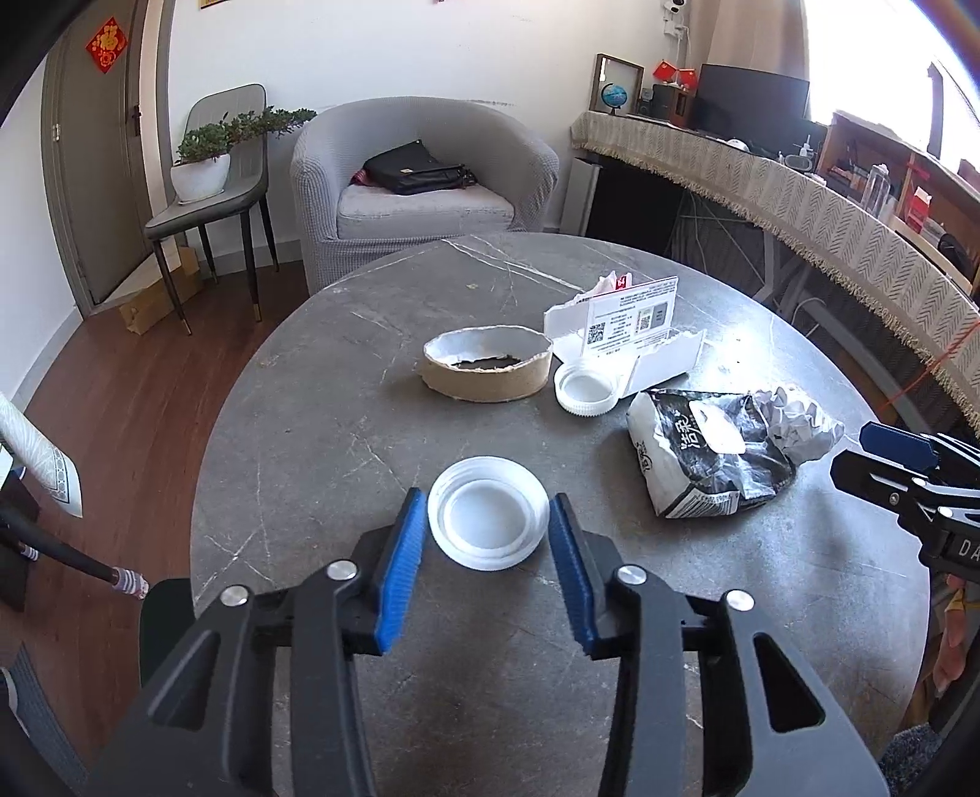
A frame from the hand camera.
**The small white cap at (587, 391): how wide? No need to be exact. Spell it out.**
Three centimetres

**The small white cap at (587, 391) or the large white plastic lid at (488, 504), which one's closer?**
The large white plastic lid

